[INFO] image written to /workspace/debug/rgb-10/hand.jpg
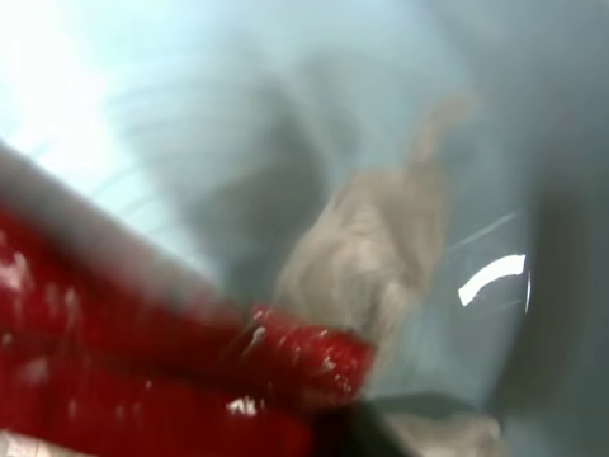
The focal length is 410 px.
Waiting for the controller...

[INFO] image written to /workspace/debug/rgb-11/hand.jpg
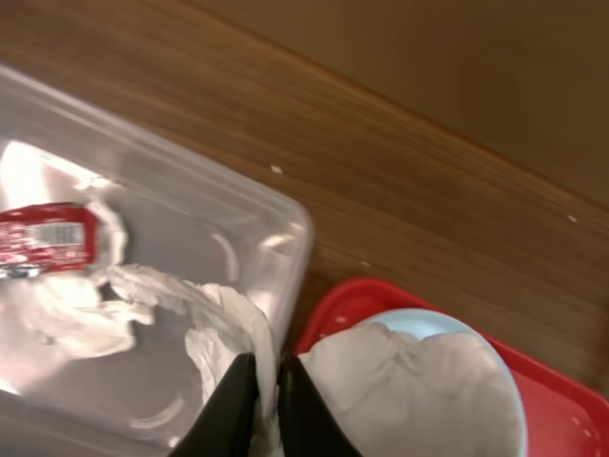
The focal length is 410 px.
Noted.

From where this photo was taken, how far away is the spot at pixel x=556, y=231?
About 40.3 cm.
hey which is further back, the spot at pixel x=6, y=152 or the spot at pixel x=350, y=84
The spot at pixel x=350, y=84, by depth.
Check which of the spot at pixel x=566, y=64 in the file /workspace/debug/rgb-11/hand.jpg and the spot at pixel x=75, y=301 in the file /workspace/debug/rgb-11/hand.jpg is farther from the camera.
That's the spot at pixel x=566, y=64 in the file /workspace/debug/rgb-11/hand.jpg.
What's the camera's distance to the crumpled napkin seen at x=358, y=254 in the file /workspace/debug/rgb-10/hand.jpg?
Roughly 9.4 cm.
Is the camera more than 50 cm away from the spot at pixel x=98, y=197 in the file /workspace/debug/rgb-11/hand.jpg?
no
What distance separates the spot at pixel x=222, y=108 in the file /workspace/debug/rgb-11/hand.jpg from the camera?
Its depth is about 33.3 cm.
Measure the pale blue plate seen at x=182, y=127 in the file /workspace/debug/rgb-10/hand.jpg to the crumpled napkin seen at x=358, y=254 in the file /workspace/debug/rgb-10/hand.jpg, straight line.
I'd say 4.7 cm.
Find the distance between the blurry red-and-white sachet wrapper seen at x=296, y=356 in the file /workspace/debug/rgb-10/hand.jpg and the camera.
I'd estimate 8.9 cm.
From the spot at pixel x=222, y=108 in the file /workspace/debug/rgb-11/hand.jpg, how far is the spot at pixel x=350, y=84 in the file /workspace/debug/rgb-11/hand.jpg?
11.7 cm
